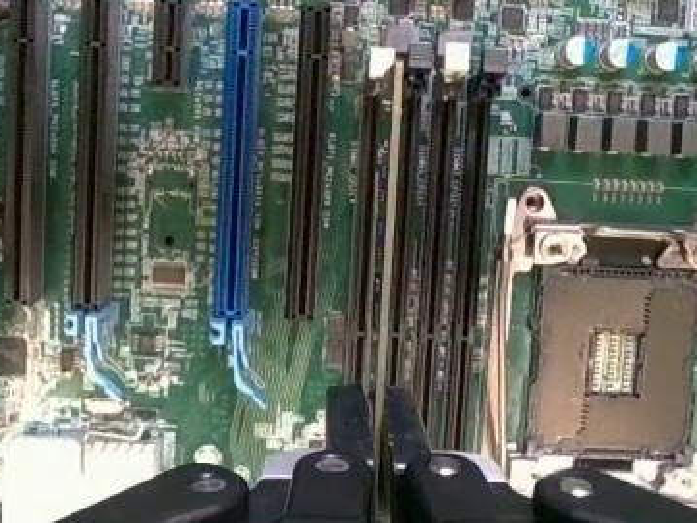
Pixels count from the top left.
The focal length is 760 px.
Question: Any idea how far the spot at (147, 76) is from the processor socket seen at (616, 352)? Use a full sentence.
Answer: The spot at (147, 76) and the processor socket seen at (616, 352) sit about 16.1 centimeters from each other.

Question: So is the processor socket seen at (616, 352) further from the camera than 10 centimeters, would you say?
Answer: Yep

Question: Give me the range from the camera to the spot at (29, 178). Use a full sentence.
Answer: The spot at (29, 178) is at a depth of 20.5 centimeters.

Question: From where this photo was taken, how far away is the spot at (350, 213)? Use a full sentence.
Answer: The distance between the lens and the spot at (350, 213) is 22.2 centimeters.

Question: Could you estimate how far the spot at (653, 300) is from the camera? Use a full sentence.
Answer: The distance between the camera and the spot at (653, 300) comes out to 23.2 centimeters.

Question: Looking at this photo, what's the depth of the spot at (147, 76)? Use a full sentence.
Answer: The camera is separated from the spot at (147, 76) by 21.2 centimeters.

